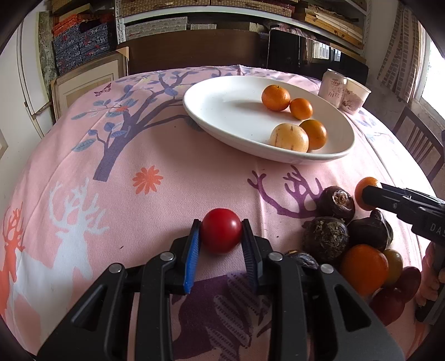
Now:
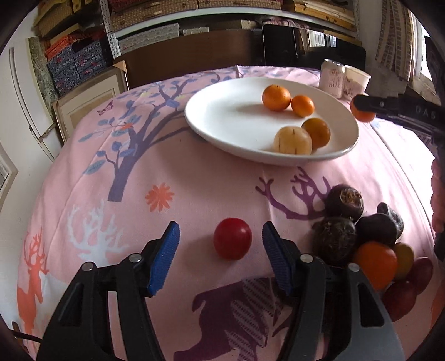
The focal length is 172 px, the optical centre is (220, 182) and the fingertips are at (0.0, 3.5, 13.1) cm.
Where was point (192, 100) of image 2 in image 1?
[192, 90]
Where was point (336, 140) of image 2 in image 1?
[332, 144]
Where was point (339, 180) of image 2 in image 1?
[331, 183]
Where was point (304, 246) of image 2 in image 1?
[294, 243]
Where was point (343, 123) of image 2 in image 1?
[340, 129]
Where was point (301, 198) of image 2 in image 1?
[293, 195]
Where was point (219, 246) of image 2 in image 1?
[206, 236]
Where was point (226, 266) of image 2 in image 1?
[211, 258]
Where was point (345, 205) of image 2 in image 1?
[337, 206]
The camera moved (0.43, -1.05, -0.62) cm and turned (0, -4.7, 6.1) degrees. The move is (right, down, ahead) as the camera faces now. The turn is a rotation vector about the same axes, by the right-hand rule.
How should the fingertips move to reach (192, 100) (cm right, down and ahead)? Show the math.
Same point in image 1: (192, 90)
Lens distortion: too large to triangulate
Estimated depth ≈ 23.6 cm
Right of the camera ≈ -4.2 cm
Down from the camera ≈ -12.4 cm
From the fingertips = (right, down, depth) - fingertips = (-4.2, -12.4, 23.6) - (0.0, 3.5, 13.1) = (-4.2, -15.9, 10.5) cm
Would the fingertips close on that exact spot? no
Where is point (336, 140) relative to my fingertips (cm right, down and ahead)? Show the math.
Same point in image 1: (332, 144)
Lens distortion: too large to triangulate
Estimated depth ≈ 18.9 cm
Right of the camera ≈ 15.8 cm
Down from the camera ≈ -5.8 cm
From the fingertips = (right, down, depth) - fingertips = (15.8, -5.8, 18.9) - (0.0, 3.5, 13.1) = (15.8, -9.3, 5.8) cm
Would the fingertips close on that exact spot? no
